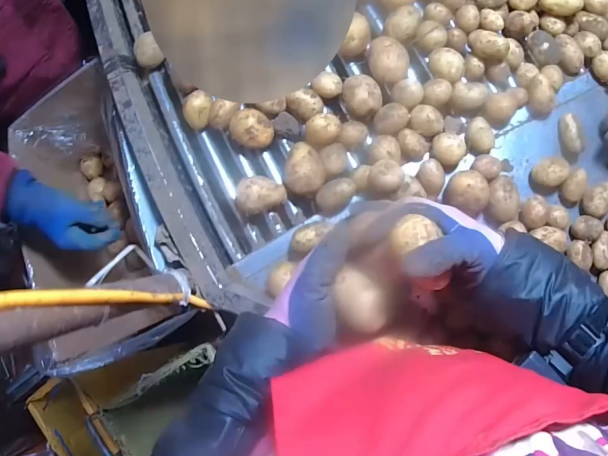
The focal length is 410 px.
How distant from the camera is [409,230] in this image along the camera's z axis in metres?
0.324

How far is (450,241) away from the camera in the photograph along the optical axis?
30.8 cm

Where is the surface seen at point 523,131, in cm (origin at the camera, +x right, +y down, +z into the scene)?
(29.0, -13.7, 47.8)

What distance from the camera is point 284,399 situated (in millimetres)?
254

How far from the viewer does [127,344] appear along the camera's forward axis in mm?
512

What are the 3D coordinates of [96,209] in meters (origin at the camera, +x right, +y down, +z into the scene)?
(-0.296, -0.030, 0.515)

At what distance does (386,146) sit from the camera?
46.2cm

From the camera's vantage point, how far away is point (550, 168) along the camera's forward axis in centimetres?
43.6

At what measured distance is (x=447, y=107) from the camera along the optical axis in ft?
1.575

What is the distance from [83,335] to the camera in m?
0.580

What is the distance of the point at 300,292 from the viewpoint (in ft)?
1.231

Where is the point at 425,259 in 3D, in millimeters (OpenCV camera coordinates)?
(95, 24, 306)
